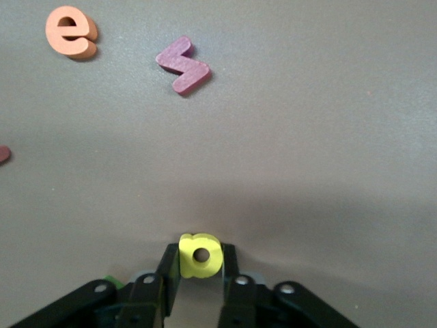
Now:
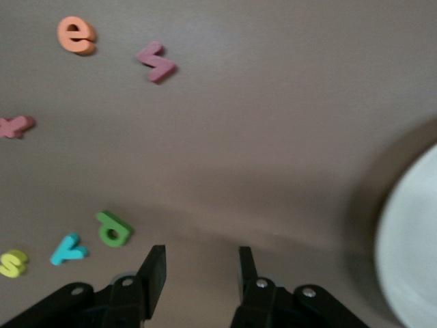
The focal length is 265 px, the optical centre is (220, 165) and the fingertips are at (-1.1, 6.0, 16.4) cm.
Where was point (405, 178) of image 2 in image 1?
out of view
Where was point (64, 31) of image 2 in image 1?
[55, 26]
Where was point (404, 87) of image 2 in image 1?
out of view
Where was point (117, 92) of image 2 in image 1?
[128, 110]
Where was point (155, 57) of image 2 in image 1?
[183, 59]
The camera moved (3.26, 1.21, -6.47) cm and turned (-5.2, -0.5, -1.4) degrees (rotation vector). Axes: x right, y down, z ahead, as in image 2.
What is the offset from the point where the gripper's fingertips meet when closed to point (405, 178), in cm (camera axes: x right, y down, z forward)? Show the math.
In image 1: out of view, so can't triangulate
Depth by eye ≈ 18.3 cm
Right of the camera ≈ 13.0 cm
Down from the camera ≈ 0.9 cm
Offset = (right, down, depth) − fingertips = (13.0, 0.9, 18.3) − (-1.1, 6.0, 16.4) = (14.1, -5.1, 1.9) cm
Between the fingers? no
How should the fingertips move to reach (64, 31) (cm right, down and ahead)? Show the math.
In image 1: (55, 26)
Lens distortion: small
With the camera's turn undone = (55, 26) rotated by (5.2, 0.5, 1.4) degrees = (53, -10)
Shift in y = -10 − 31 = -41 px
Pixels from centre = -10 − 165 = -175 px
Depth = (focal length × move down − pixels from centre × move ahead) / shift = (265 × 1.21 − (-175) × (-6.47)) / (-41) = (320.65 − 1132.25) / (-41) = -811.6 / (-41) = 19.8 cm
Right of the camera ≈ -11.8 cm
Down from the camera ≈ -10.2 cm
Offset = (right, down, depth) − fingertips = (-11.8, -10.2, 19.8) − (-1.1, 6.0, 16.4) = (-10.7, -16.2, 3.4) cm
Between the fingers? no
